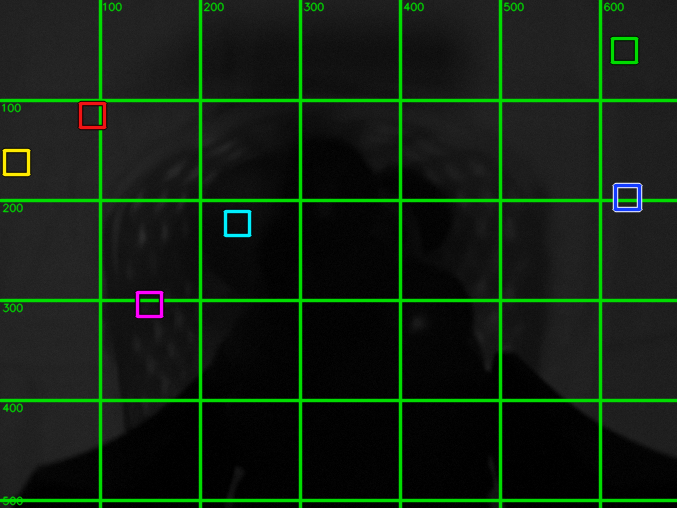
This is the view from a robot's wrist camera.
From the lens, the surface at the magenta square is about 21.6 cm away.
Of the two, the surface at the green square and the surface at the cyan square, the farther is the surface at the green square.
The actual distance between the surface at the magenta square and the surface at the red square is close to 13.3 cm.
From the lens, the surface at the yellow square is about 27.4 cm away.
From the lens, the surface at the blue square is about 30.7 cm away.
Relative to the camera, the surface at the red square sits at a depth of 27.5 cm.
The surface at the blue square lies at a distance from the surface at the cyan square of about 24.8 cm.
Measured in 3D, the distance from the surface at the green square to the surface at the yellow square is 39.5 cm.
